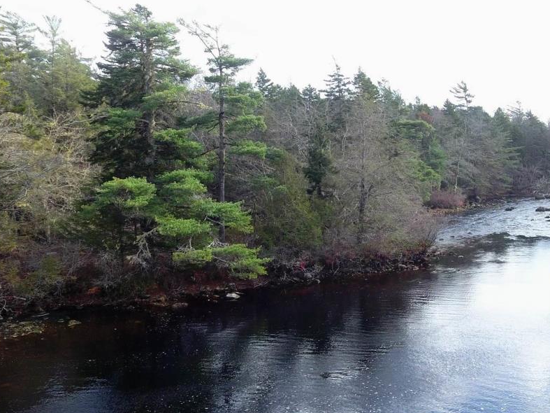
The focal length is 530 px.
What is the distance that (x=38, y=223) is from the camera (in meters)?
27.5

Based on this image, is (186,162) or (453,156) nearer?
(186,162)

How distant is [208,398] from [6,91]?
19.4 m

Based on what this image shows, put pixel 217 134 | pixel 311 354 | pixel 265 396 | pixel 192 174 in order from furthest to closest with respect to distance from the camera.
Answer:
pixel 217 134 > pixel 192 174 > pixel 311 354 > pixel 265 396

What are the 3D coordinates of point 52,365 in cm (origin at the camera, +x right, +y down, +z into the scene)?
(-701, 509, 1902)

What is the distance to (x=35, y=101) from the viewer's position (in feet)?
133

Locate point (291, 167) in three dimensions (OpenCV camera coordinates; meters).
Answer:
(1.08, -2.20, 30.13)

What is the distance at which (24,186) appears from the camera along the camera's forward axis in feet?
81.7

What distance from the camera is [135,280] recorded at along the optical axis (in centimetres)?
2628

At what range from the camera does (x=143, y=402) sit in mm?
16112

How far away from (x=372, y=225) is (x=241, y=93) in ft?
36.9

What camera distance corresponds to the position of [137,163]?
25626mm

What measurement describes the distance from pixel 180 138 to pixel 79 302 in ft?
27.8

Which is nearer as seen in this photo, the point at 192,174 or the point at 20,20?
the point at 192,174

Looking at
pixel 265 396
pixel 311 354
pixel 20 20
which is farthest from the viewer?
pixel 20 20

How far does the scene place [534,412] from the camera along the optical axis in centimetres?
1368

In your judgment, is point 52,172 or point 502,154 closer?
point 52,172

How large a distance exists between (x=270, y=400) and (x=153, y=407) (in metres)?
3.17

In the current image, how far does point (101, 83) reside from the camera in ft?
84.2

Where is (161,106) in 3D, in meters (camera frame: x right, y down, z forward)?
(-4.93, -4.54, 25.16)

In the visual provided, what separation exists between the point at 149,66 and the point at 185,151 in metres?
4.09

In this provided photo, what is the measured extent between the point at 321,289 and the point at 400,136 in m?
21.4

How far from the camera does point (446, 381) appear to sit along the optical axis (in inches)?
632
